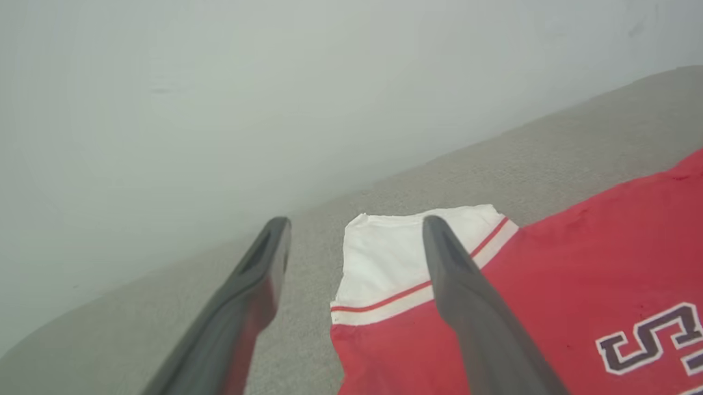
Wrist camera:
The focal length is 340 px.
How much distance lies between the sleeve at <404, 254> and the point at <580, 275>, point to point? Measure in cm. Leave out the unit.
13.3
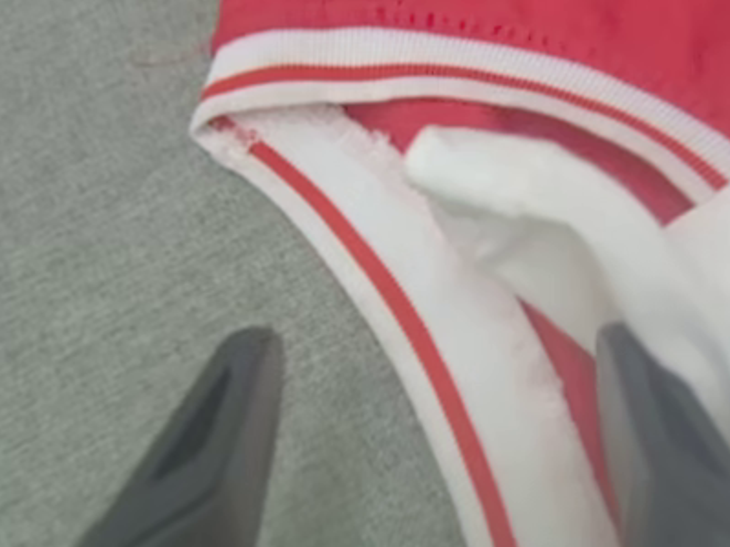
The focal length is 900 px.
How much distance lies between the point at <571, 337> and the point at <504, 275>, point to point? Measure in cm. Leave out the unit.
1.7
